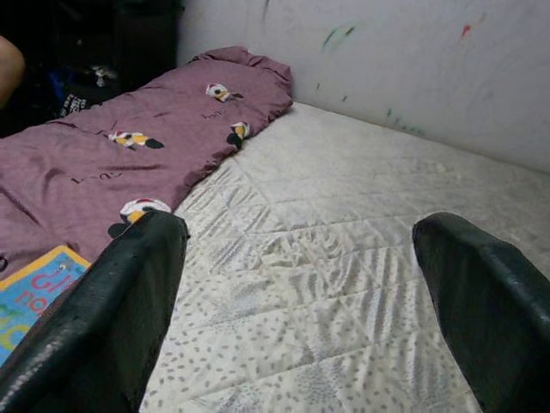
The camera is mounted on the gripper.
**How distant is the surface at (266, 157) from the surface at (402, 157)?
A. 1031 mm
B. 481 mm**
B.

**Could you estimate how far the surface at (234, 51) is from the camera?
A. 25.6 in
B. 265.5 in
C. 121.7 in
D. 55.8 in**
D.

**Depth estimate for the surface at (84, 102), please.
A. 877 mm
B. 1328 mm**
B.

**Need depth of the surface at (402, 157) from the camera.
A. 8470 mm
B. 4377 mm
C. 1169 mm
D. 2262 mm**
C.

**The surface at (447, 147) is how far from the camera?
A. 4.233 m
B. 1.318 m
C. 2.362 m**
B.

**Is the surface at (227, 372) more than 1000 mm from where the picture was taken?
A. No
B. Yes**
A.

